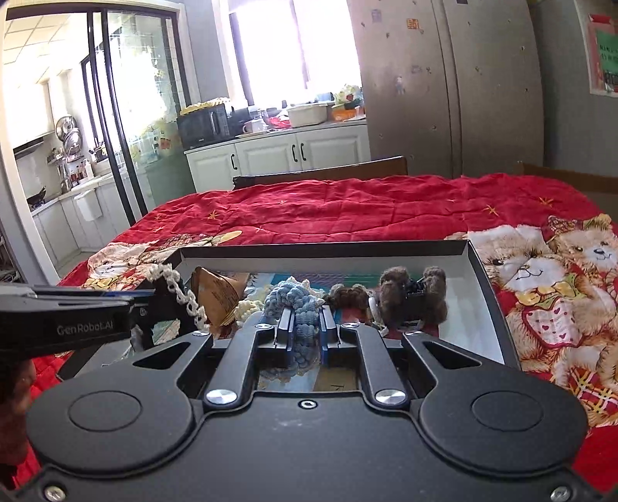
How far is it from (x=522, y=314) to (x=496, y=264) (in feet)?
0.255

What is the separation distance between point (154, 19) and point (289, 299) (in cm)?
267.5

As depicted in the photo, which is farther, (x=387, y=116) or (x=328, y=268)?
(x=387, y=116)

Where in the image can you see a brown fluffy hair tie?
(413, 290)

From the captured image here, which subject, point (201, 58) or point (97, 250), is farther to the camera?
point (97, 250)

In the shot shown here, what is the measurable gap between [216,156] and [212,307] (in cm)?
188.2

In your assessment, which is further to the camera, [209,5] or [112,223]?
[112,223]

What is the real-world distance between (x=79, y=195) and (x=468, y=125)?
327.3 centimetres

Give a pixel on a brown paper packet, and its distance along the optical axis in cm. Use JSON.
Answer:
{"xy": [216, 294], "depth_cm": 23.3}

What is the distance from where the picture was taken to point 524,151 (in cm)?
102.6

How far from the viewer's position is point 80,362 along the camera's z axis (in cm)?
17.5

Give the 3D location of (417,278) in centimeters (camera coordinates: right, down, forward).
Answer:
(10.2, 3.2, 25.1)

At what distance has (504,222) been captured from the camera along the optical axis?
309 mm

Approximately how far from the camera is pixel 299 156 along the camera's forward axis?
174.7cm

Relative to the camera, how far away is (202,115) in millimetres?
1794

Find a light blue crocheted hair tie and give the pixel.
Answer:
(299,305)

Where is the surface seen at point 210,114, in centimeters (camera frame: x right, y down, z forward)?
(-66.5, -88.9, 176.2)

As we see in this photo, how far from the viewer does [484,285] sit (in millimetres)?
185

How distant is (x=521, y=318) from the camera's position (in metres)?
0.179

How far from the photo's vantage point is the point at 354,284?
25.8cm

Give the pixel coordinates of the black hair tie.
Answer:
(182, 294)
